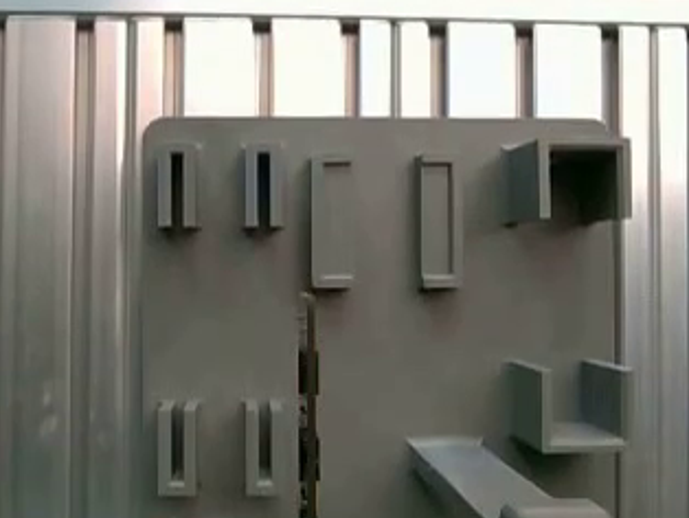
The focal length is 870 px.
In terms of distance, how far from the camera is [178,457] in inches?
14.10

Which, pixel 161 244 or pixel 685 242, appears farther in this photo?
pixel 685 242

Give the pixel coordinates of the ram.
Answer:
(310, 411)

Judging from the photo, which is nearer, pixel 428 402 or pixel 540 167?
pixel 540 167

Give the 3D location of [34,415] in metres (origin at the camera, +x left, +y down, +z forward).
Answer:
(0.135, 0.069, 0.369)

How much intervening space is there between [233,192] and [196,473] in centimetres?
12.0

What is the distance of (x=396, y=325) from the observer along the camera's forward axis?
1.259 ft

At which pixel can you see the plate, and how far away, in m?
[387,345], 0.383 m

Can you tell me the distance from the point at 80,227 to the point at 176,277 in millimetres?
48

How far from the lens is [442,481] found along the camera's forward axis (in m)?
0.335

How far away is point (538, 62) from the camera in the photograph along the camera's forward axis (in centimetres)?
40.1

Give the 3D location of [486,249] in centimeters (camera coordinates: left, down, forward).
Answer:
(-6.1, -0.4, 39.0)

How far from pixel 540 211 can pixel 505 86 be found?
2.92 inches

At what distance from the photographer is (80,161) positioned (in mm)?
373

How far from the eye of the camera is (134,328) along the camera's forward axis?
1.228 feet

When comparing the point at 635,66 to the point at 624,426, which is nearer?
the point at 624,426

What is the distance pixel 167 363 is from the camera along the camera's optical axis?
1.219ft

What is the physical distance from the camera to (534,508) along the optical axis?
10.07 inches

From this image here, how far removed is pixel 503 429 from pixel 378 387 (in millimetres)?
58
